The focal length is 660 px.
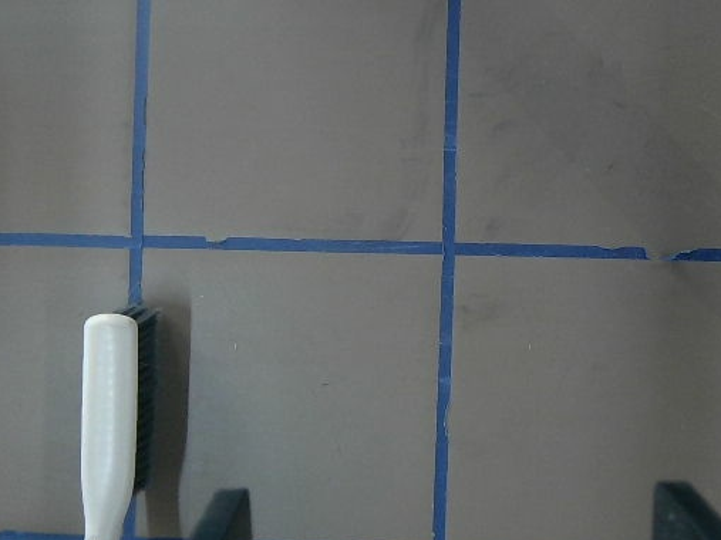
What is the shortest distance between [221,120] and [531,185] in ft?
0.807

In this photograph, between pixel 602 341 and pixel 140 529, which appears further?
pixel 140 529

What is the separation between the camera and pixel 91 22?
20.57 inches

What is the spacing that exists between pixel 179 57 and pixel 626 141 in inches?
13.85

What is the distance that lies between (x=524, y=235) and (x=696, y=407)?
0.188 meters

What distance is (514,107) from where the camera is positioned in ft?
1.635

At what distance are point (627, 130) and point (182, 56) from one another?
1.146 feet

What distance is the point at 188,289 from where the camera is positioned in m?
0.525

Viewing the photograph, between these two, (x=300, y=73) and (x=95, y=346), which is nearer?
(x=95, y=346)

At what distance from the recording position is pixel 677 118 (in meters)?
0.488

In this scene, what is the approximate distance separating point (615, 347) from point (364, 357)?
19.4 centimetres

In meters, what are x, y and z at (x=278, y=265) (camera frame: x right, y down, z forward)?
(-0.064, -0.004, 0.518)

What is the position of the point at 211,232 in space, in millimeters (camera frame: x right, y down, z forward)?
(-116, -30, 522)

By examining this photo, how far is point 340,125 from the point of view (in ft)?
1.674

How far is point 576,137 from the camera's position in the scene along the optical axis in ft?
1.624

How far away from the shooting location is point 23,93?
0.529m

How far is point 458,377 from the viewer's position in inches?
20.04

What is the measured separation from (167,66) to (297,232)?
165 millimetres

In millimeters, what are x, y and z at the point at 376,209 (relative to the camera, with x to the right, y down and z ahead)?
(12, -47, 510)

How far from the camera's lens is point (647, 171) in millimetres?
491
